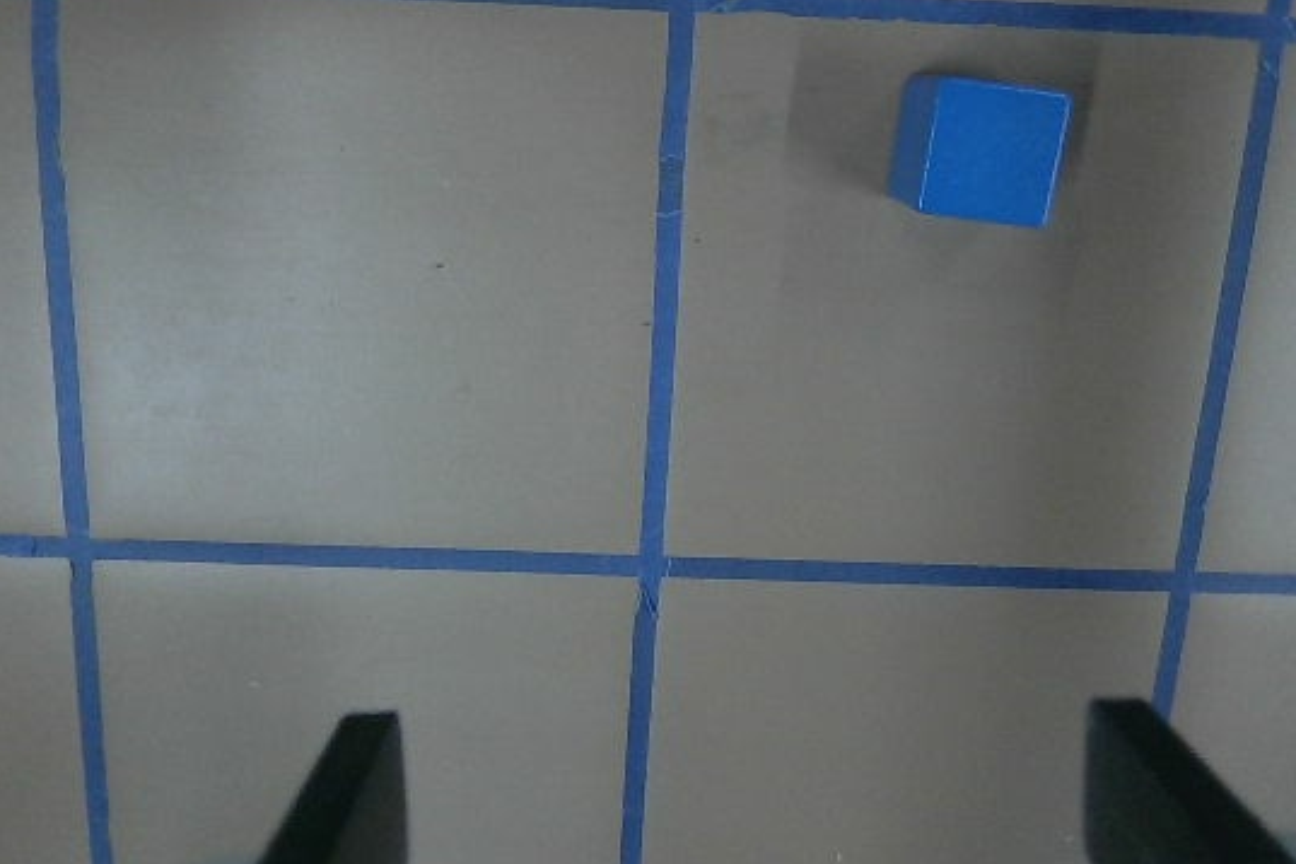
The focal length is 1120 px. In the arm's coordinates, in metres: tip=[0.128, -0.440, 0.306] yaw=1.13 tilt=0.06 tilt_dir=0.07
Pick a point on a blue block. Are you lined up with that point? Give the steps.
Blue block: pixel (978, 143)
Spot straight below the gripper: (663, 343)
Offset right in the image ≈ 0.115 m
Offset up in the image ≈ 0.081 m
Image right, in the arm's axes = (cos(yaw), sin(yaw)) = (cos(1.13), sin(1.13)) = (0.427, 0.904)
Image up, in the arm's axes = (-sin(yaw), cos(yaw)) = (-0.904, 0.427)
Move = offset right * image right + offset up * image up = 0.115 * (0.427, 0.904) + 0.081 * (-0.904, 0.427) = (-0.024, 0.139) m
New position = tip + move = (0.128, -0.440) + (-0.024, 0.139) = (0.104, -0.301) m
Length of the move = sqrt((-0.024)^2 + 0.139^2) = 0.141 m
Lined up (within 0.02 m)? 0.141 >= 0.02, so no
